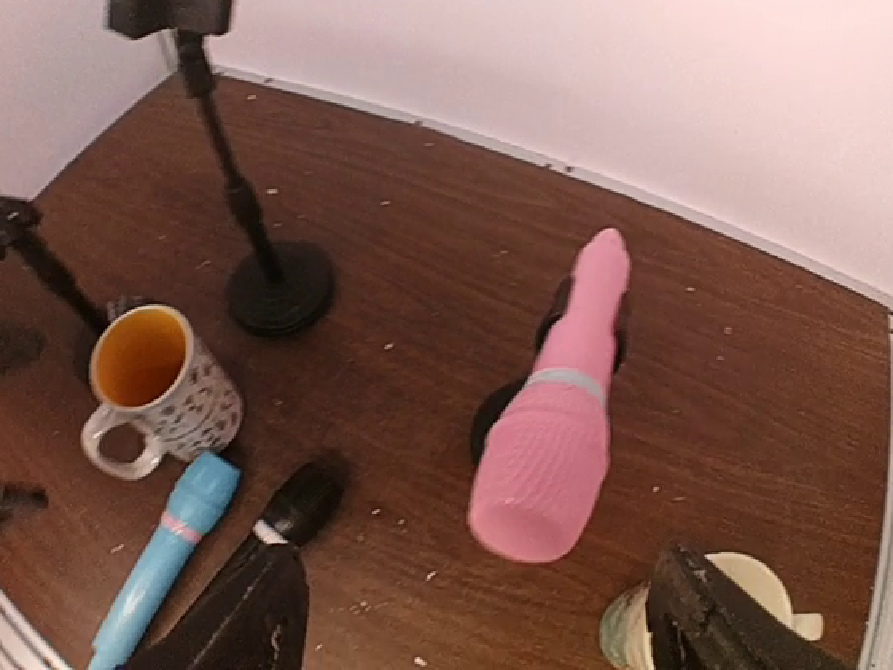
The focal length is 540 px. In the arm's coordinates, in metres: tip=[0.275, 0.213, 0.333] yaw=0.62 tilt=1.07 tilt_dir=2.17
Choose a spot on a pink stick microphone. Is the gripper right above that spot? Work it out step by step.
Pink stick microphone: pixel (543, 467)
Spot straight below the gripper: (467, 622)
Error right in the picture ≈ 0.023 m
Error up in the picture ≈ 0.040 m
Picture right, in the arm's axes = (cos(yaw), sin(yaw)) = (cos(0.62), sin(0.62)) = (0.814, 0.581)
Picture up, in the arm's axes = (-sin(yaw), cos(yaw)) = (-0.581, 0.814)
Move = error right × picture right + error up × picture up = 0.023 × (0.814, 0.581) + 0.040 × (-0.581, 0.814) = (-0.005, 0.046) m
Target = tip + move = (0.275, 0.213) + (-0.005, 0.046) = (0.270, 0.259) m
Length of the move = √((-0.005)² + 0.046²) = 0.046 m
Lined up (within 0.02 m)? 0.046 ≥ 0.02, so no
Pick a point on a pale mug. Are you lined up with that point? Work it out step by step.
Pale mug: pixel (158, 342)
Spot straight below the gripper: (467, 622)
Error right in the picture ≈ -0.247 m
Error up in the picture ≈ 0.186 m
Picture right, in the arm's axes = (cos(yaw), sin(yaw)) = (cos(0.62), sin(0.62)) = (0.814, 0.581)
Picture up, in the arm's axes = (-sin(yaw), cos(yaw)) = (-0.581, 0.814)
Move = error right × picture right + error up × picture up = -0.247 × (0.814, 0.581) + 0.186 × (-0.581, 0.814) = (-0.309, 0.008) m
Target = tip + move = (0.275, 0.213) + (-0.309, 0.008) = (-0.034, 0.221) m
Length of the move = √((-0.309)² + 0.008²) = 0.309 m
Lined up (within 0.02 m)? 0.309 ≥ 0.02, so no
